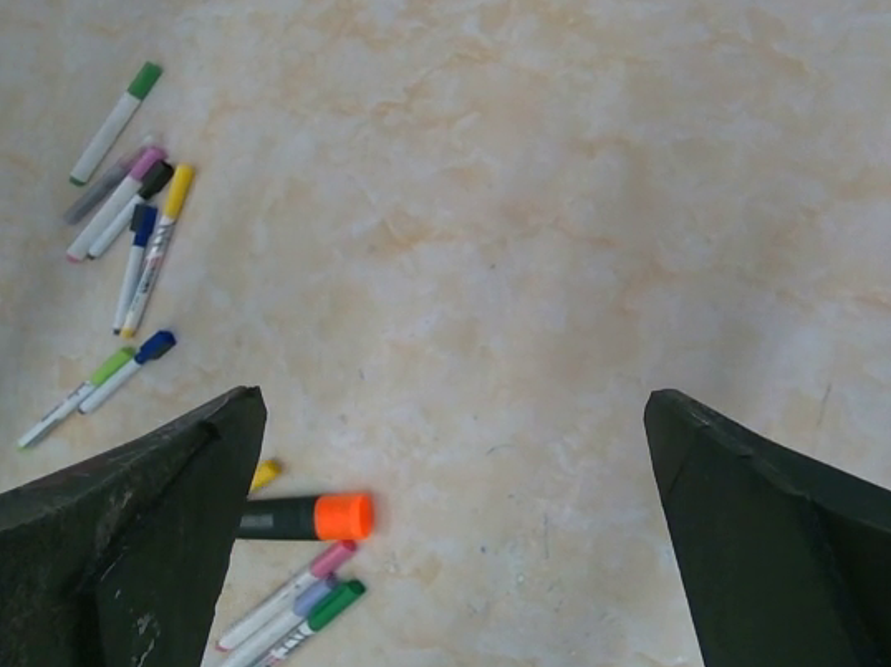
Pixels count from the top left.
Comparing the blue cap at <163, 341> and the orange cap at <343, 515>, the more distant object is the blue cap.
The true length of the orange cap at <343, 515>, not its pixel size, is 0.036 metres.
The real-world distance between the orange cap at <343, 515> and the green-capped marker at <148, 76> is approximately 0.391 metres.
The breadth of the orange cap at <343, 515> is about 0.025 metres.
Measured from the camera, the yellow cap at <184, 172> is 0.494 metres away.
